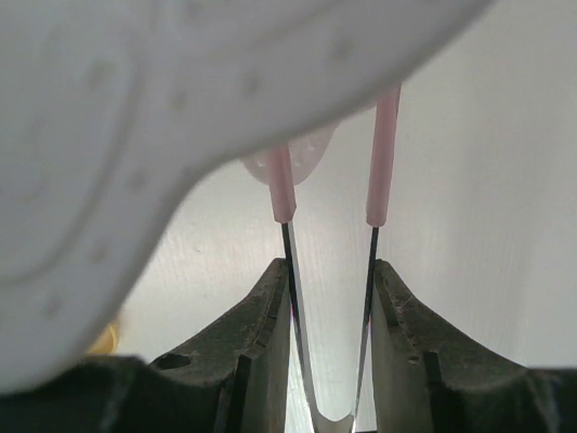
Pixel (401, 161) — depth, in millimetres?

307 mm.

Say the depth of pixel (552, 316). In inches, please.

14.2 in.

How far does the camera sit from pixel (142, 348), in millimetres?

389 mm.

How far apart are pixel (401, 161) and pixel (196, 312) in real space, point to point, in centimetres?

19.4 cm.

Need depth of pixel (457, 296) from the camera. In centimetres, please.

35.4 cm.

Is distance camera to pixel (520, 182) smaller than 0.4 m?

Yes.

